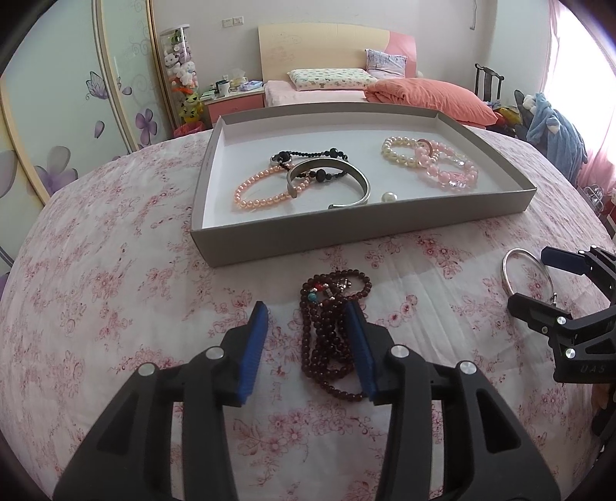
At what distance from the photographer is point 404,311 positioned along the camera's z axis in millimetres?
125

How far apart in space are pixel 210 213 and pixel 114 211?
0.462ft

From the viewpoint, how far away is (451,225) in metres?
0.167

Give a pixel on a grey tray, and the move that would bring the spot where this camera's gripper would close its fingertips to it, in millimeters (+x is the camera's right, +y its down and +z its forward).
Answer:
(362, 227), offset (34, -49, 13)

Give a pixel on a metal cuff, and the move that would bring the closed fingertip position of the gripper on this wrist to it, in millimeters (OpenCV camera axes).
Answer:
(330,180), offset (21, -96, 69)

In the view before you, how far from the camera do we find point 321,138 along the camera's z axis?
0.828 feet

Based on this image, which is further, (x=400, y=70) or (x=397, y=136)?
(x=400, y=70)

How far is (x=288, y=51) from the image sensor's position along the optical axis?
1.425 metres

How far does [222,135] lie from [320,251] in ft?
0.649

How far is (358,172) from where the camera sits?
0.621 feet

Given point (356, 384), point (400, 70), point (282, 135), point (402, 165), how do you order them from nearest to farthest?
1. point (356, 384)
2. point (402, 165)
3. point (282, 135)
4. point (400, 70)

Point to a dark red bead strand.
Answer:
(327,339)

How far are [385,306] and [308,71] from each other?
199.3 centimetres

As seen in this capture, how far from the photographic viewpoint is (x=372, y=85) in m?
1.167

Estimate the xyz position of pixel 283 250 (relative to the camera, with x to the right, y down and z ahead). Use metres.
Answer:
(-0.015, -0.001, 0.146)

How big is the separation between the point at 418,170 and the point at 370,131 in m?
0.094

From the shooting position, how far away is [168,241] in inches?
6.36

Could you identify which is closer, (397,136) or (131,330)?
(131,330)

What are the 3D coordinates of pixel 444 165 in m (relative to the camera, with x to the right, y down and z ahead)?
(0.159, -0.100, 0.227)

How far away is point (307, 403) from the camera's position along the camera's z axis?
0.315 feet
